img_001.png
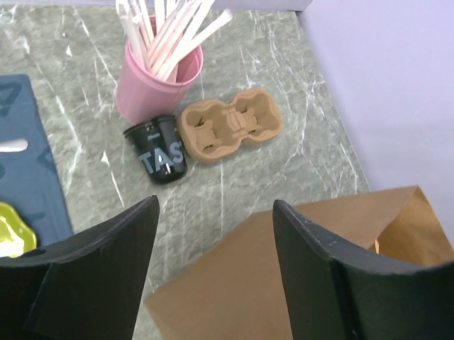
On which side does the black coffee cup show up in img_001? Left
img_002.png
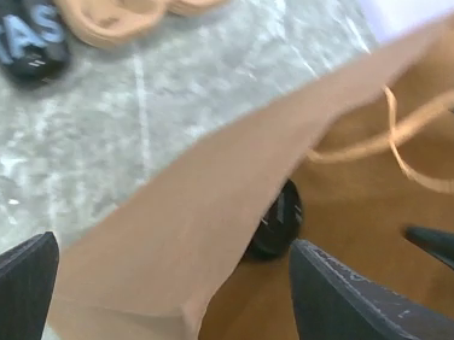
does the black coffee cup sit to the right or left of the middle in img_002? Left
